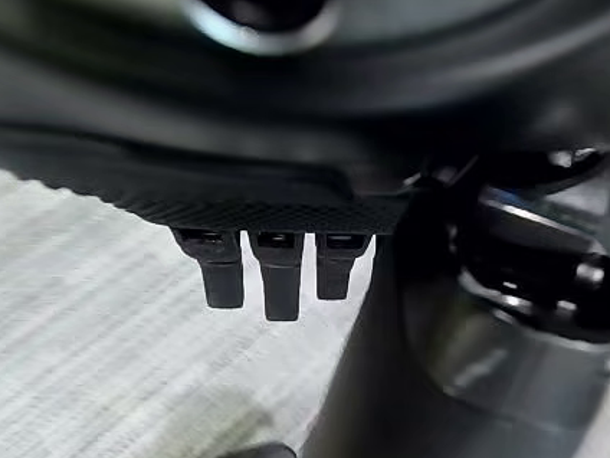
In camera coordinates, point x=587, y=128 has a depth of 0.062 m.
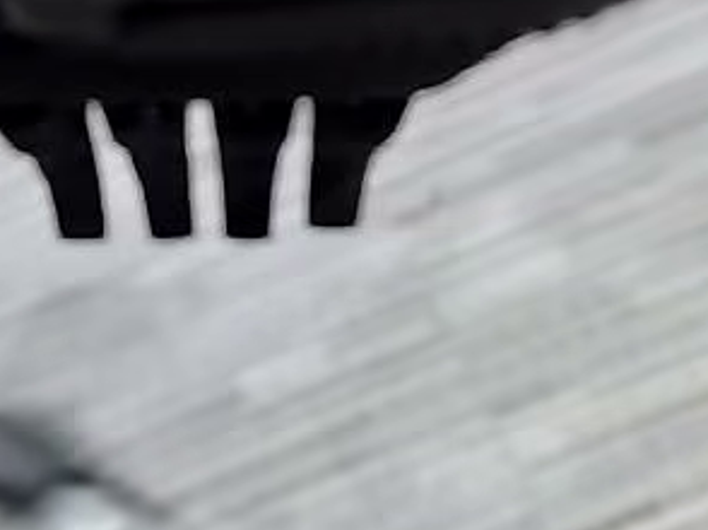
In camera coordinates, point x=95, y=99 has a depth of 0.074 m.
